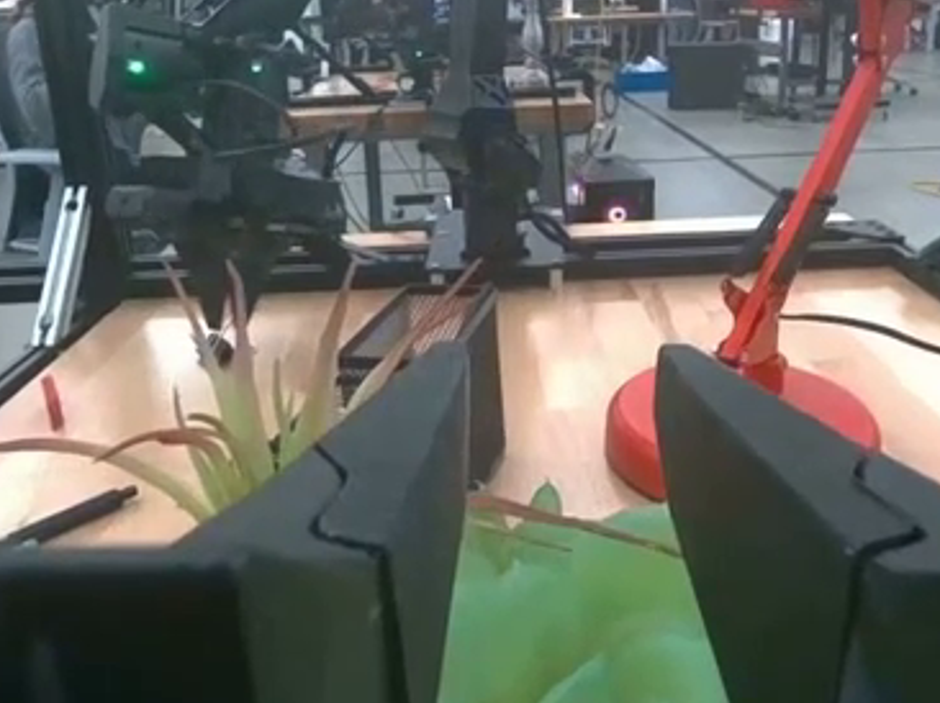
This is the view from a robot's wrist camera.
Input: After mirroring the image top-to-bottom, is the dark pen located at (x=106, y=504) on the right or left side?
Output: left
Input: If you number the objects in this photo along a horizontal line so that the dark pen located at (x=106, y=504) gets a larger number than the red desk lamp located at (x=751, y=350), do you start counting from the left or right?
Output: right
